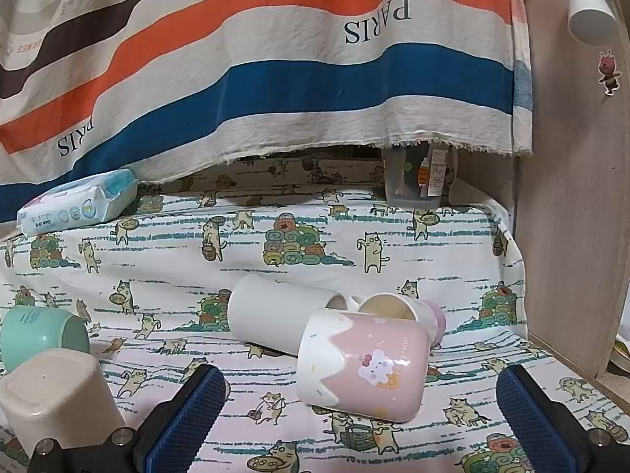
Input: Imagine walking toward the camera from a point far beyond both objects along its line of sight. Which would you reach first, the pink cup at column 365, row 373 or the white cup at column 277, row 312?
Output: the white cup
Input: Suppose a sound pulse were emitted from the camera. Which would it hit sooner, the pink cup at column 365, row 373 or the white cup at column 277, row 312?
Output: the pink cup
